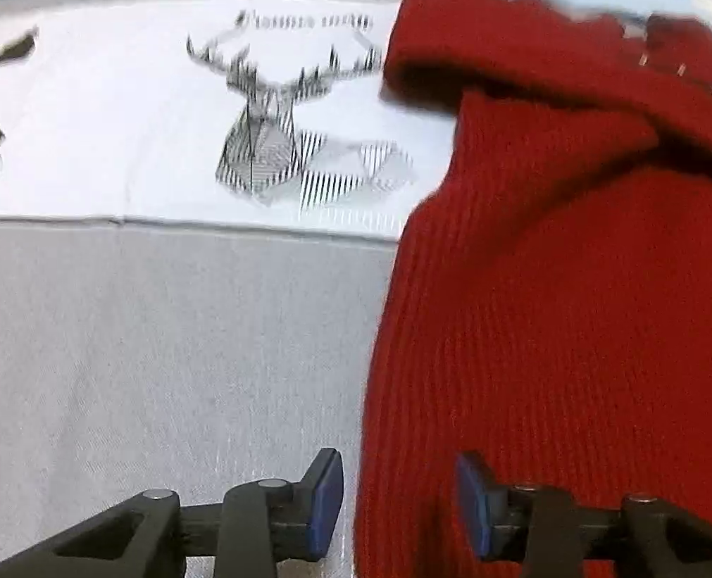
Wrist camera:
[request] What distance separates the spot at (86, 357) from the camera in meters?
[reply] 0.250
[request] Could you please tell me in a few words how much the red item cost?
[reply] Can't tell from the photo.
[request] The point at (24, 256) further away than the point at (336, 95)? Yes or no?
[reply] no
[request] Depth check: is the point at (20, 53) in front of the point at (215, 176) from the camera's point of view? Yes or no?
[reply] no
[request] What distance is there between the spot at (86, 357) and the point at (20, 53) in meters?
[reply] 0.386
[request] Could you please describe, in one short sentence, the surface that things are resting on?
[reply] They are resting on a plain, light grey fabric surface.
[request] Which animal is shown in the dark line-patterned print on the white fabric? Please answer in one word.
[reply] Deer
